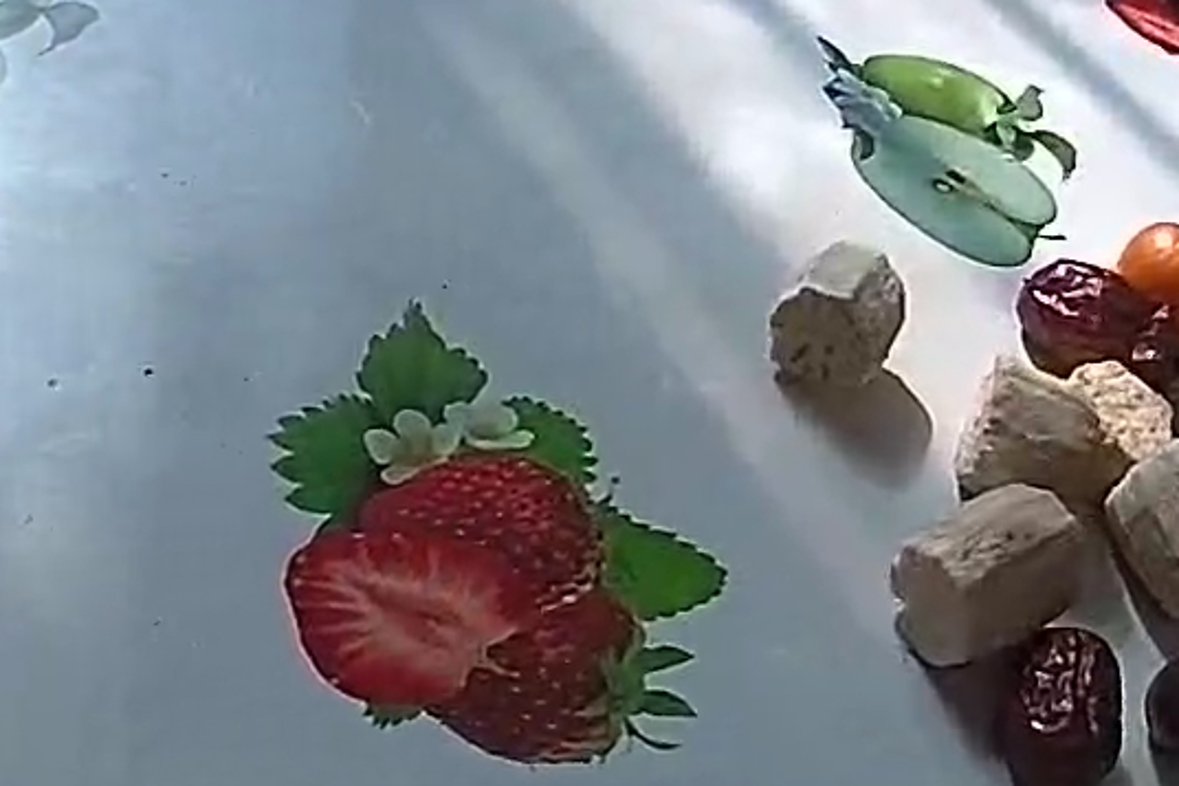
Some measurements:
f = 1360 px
What's the physical length of the beige chunk seen at (1001, 566)?
A) 15 mm
B) 24 mm
C) 37 mm
-> C)
Compute the depth of the wrinkled red date seen at (1061, 727) in camera coordinates.
A) 326 mm
B) 214 mm
-> B)
In this picture, how far from the camera is the beige chunk seen at (1001, 566)?
A) 221 mm
B) 447 mm
C) 156 mm
D) 314 mm
-> A)
